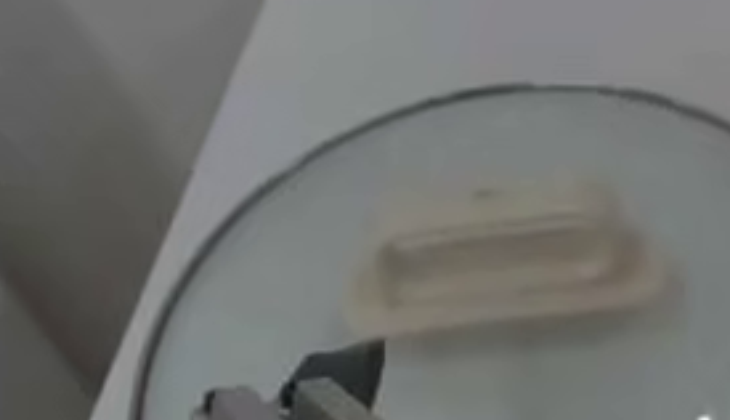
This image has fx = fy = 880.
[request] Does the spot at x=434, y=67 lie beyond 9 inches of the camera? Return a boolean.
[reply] true
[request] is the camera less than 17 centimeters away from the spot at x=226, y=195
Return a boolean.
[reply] false
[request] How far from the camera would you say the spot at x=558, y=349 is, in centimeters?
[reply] approximately 31.2 centimeters
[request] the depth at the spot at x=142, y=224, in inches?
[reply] approximately 36.1 inches
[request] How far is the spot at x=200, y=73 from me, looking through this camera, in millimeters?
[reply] approximately 772 millimeters
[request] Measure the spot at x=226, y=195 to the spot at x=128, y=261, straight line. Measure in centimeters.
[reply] approximately 56.9 centimeters
